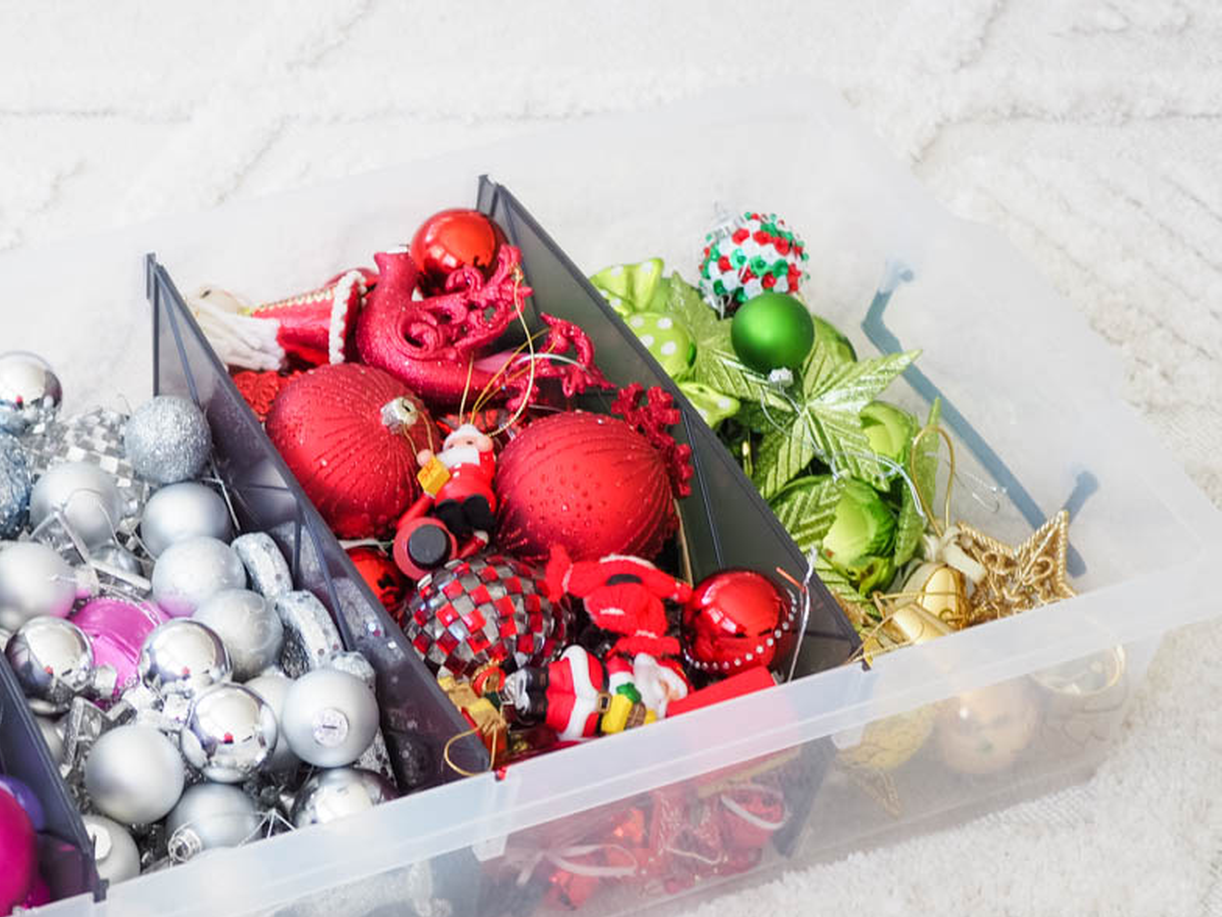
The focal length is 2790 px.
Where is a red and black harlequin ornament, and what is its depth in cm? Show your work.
Pixel: (483, 616)
Edge pixels: (398, 615), (565, 618)
Apparent span = √((565 − 398)² + (618 − 615)²) = 167 px
True span ≈ 7.5 cm
Distance from the camera = focal length × true span ÷ apparent span = 2790 × 7.5 ÷ 167 = 125.3 cm
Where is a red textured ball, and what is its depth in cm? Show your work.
Pixel: (583, 490)
Edge pixels: (494, 481), (674, 499)
Apparent span = √((674 − 494)² + (499 − 481)²) = 181 px
True span ≈ 8.6 cm
Distance from the camera = focal length × true span ÷ apparent span = 2790 × 8.6 ÷ 181 = 132.6 cm
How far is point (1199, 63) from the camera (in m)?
1.80
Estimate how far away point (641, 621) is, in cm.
127.0
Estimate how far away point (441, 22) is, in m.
1.79
